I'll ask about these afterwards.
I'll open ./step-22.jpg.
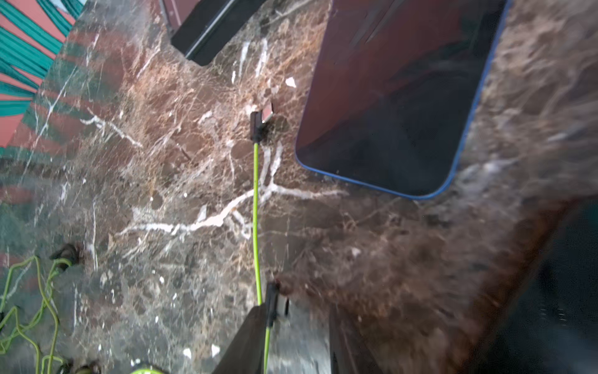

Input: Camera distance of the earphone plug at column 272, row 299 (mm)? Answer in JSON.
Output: {"value_mm": 113}
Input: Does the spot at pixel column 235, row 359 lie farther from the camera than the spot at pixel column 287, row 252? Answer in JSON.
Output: {"value": false}
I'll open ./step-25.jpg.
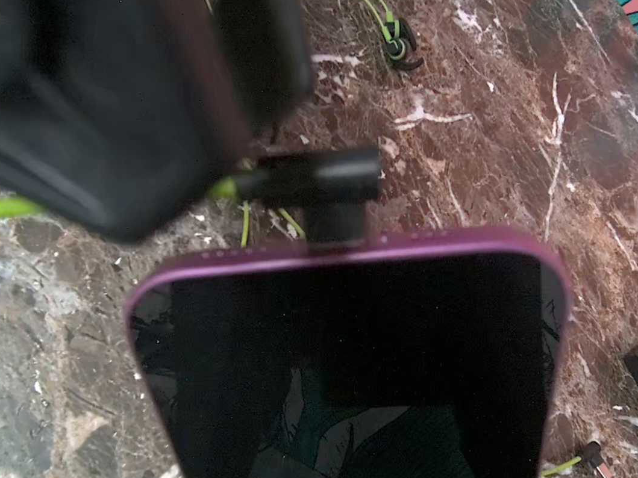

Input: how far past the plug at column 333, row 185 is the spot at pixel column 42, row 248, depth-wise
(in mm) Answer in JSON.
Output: {"value_mm": 146}
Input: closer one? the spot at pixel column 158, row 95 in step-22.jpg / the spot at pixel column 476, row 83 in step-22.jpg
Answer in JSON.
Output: {"value": "spot at pixel column 476, row 83 in step-22.jpg"}
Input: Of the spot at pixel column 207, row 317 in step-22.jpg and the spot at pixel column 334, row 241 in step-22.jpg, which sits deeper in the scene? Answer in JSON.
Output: {"value": "spot at pixel column 207, row 317 in step-22.jpg"}
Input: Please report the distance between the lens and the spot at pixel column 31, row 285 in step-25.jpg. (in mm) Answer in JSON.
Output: {"value_mm": 193}
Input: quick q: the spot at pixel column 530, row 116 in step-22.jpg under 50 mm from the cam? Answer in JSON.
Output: {"value": false}
